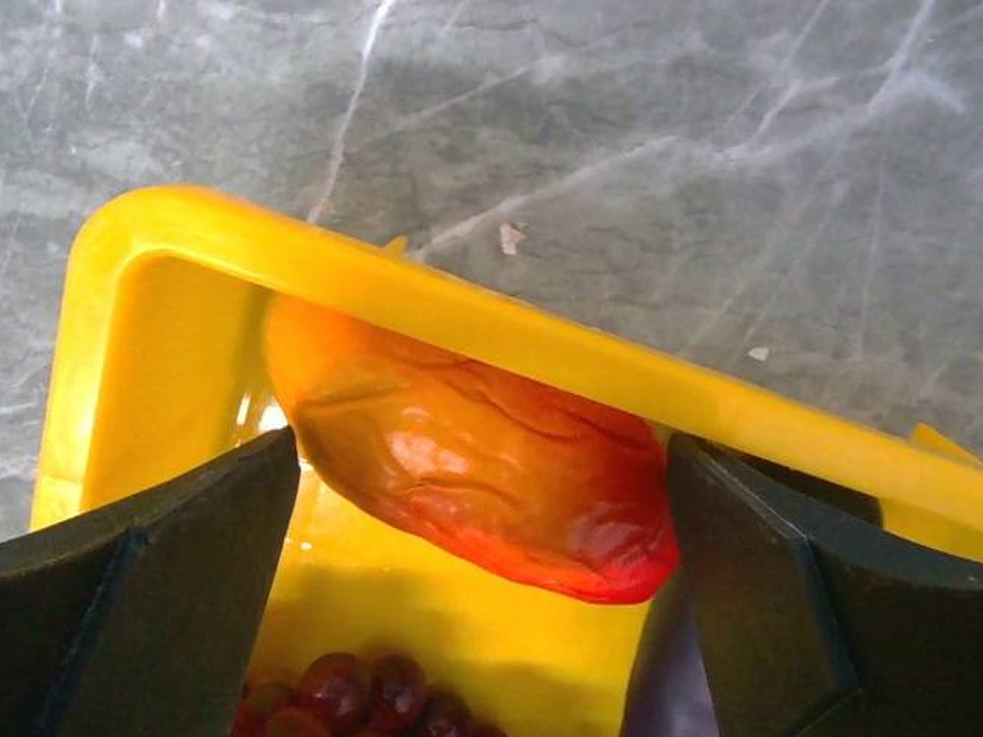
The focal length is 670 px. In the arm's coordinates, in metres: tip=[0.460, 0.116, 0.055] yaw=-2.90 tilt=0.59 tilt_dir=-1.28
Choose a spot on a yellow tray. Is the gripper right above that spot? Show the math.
Yellow tray: at (186, 254)
Where the gripper would land: (482, 449)
Gap right in the picture: about -0.049 m
Gap up in the picture: about 0.046 m
Picture right, in the arm's axes = (cos(yaw), sin(yaw)) = (cos(-2.90), sin(-2.90)) = (-0.971, -0.239)
Picture up, in the arm's axes = (-sin(yaw), cos(yaw)) = (0.239, -0.971)
Move = gap right * picture right + gap up * picture up = -0.049 * (-0.971, -0.239) + 0.046 * (0.239, -0.971) = (0.059, -0.033) m
Goal = tip + move = (0.460, 0.116) + (0.059, -0.033) = (0.519, 0.083) m
Length of the move = sqrt(0.059^2 + (-0.033)^2) = 0.068 m
Lined up (within 0.02 m)? 0.068 >= 0.02, so no
